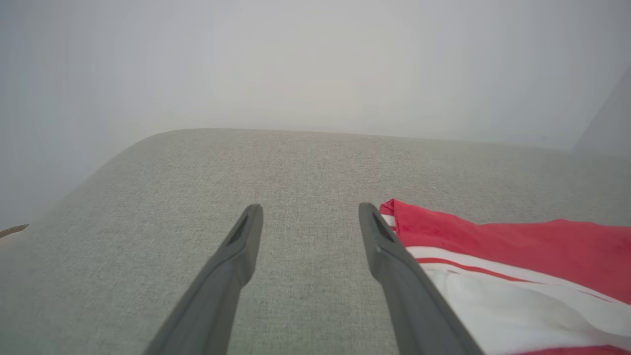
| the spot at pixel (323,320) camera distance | 16.6 centimeters. |
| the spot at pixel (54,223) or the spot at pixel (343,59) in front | The spot at pixel (54,223). |
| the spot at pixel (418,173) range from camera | 30.5 centimeters. |
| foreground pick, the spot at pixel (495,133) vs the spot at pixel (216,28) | The spot at pixel (216,28). |
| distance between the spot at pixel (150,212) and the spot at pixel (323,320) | 20.9 centimeters. |
